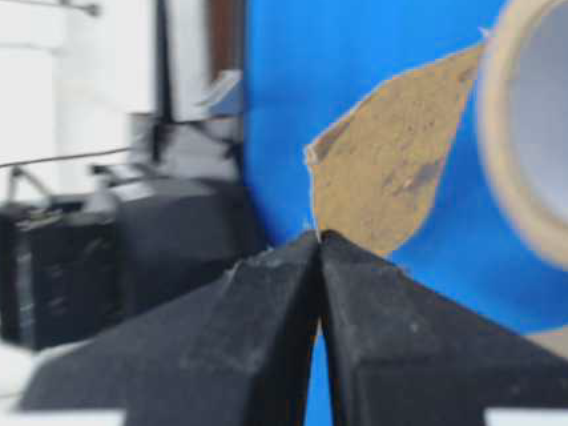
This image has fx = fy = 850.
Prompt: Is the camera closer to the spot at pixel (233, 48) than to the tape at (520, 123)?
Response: no

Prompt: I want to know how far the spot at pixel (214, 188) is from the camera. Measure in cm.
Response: 55.2 cm.

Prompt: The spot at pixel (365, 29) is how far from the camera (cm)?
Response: 41.7 cm, roughly.

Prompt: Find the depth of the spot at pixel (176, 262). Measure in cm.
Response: The spot at pixel (176, 262) sits about 50.7 cm away.

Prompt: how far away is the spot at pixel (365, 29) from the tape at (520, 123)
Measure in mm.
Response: It comes to 162 mm.

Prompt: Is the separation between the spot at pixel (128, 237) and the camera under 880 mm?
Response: yes

